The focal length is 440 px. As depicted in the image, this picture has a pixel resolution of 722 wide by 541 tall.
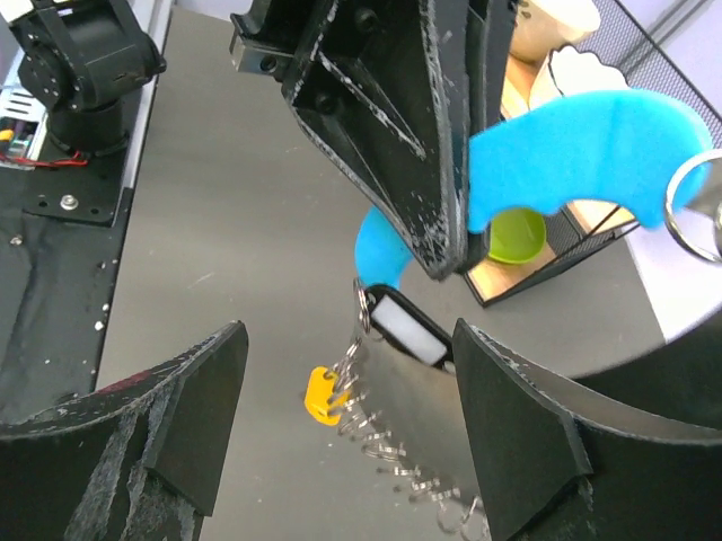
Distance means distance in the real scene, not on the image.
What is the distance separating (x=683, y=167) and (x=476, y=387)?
0.072 meters

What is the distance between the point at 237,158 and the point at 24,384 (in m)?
0.295

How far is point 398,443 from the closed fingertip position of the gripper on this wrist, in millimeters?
58

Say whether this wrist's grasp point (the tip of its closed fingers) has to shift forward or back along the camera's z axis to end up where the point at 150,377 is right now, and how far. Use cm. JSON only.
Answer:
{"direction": "back", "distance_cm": 5.2}

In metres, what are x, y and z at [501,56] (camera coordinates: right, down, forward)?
(0.042, -0.065, 0.130)

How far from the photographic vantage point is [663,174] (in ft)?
0.301

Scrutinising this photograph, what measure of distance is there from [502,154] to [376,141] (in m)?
0.044

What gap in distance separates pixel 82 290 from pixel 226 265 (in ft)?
0.401

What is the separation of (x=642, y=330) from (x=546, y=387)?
641mm

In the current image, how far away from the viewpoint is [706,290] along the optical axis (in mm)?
617

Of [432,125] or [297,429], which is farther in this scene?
[297,429]

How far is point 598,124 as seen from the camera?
10.0 centimetres

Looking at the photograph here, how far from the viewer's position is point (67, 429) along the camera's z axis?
2.51 inches

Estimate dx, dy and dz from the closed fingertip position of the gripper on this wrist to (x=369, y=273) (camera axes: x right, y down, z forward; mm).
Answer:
(7, -20, 17)

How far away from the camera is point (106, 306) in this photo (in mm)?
373

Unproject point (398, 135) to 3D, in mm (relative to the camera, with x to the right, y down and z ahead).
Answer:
(12, -42, 134)

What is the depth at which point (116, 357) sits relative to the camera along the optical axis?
1.177 ft

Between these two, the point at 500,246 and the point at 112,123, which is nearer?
the point at 112,123

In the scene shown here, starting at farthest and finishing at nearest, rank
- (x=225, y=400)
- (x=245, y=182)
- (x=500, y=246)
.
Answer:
1. (x=500, y=246)
2. (x=245, y=182)
3. (x=225, y=400)

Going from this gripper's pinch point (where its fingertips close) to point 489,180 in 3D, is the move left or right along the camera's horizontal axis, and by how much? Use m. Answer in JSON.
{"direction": "right", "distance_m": 0.040}

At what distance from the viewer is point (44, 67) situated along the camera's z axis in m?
0.316

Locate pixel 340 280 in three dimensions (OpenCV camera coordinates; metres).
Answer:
(-0.022, 0.006, 0.472)

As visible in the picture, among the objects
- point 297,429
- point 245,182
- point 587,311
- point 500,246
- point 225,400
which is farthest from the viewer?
point 587,311

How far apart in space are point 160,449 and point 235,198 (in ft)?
1.353

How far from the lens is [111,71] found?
33.6 cm

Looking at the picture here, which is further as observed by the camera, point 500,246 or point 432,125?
point 500,246

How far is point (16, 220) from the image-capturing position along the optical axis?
37.3 centimetres
